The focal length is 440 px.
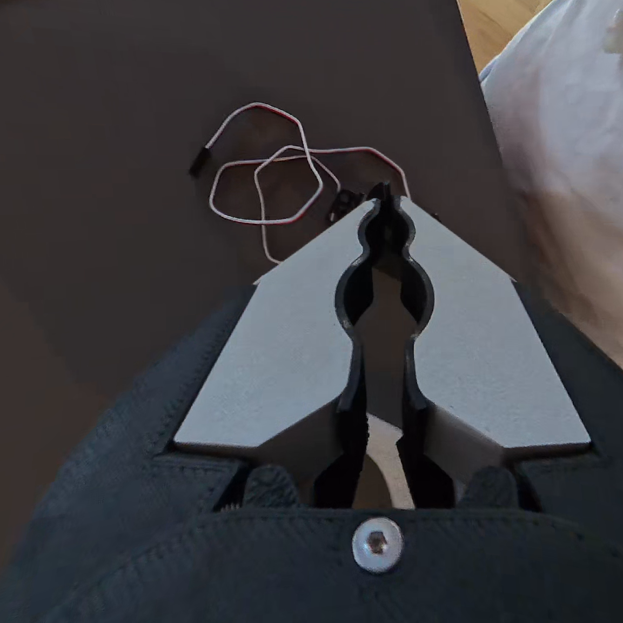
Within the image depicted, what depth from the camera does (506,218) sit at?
224 mm

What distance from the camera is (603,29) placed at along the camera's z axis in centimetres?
15.9

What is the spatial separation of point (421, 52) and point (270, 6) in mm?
85

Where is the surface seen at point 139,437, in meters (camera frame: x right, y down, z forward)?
(-0.024, 0.018, 0.076)

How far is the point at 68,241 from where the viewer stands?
21.0cm

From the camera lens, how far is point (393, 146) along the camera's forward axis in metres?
0.22

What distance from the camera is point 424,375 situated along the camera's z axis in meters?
0.07

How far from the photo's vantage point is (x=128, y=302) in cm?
21.2

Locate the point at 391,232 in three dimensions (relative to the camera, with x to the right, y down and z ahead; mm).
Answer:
(26, -25, 131)

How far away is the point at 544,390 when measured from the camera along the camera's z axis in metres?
0.07

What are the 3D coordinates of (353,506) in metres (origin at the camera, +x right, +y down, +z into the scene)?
(0.024, 0.087, 0.218)

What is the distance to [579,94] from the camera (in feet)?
0.57

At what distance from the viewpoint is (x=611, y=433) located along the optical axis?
0.204 feet

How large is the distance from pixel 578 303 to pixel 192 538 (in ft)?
0.83
